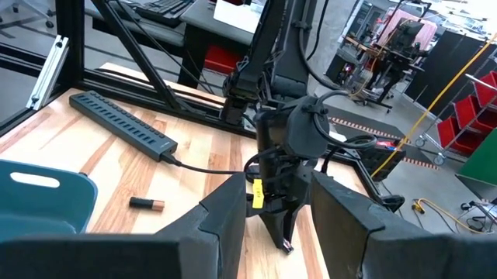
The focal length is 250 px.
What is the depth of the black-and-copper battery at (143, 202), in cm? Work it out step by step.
Real size ≈ 4.8 cm
Endpoints: (130, 201), (164, 206)
Size in the image = √((164 - 130)² + (206 - 201)²) = 34 px
Depth = focal length × real size / size in the image = 250 × 4.8 / 34 = 35.3 cm
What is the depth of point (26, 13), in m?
2.747
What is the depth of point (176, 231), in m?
0.060
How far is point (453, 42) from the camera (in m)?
4.245
